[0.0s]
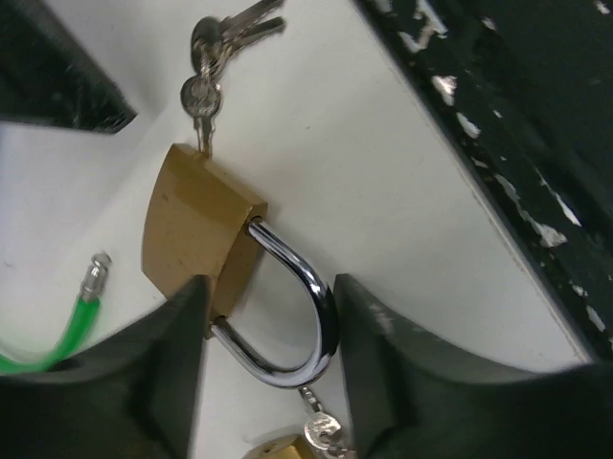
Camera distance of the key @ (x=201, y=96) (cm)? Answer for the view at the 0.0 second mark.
16.5 centimetres.

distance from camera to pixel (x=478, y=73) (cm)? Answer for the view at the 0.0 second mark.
11.5 centimetres.

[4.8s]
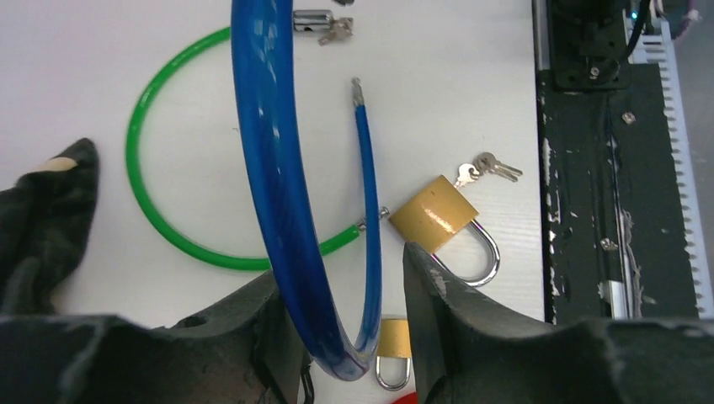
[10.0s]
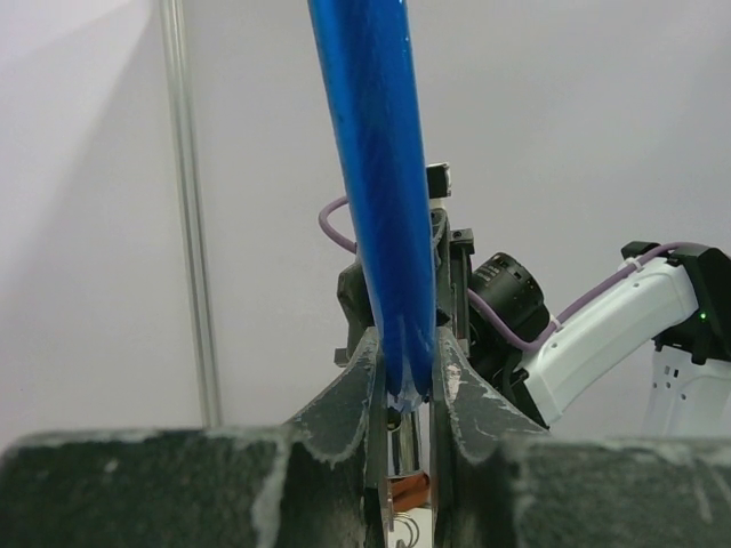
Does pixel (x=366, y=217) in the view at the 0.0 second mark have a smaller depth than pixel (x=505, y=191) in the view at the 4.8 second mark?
Yes.

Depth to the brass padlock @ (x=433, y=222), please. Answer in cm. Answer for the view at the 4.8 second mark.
32.6 centimetres.

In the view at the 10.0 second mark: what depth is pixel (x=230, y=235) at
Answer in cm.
96.0 centimetres.

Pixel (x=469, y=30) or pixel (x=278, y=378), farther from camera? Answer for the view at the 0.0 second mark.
Pixel (x=278, y=378).

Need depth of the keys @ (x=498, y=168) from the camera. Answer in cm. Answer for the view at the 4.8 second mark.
34.8 centimetres.

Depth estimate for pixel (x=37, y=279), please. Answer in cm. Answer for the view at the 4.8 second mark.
32.3 centimetres.

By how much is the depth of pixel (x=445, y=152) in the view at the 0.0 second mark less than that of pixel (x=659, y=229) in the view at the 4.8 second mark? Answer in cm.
19.2 centimetres.

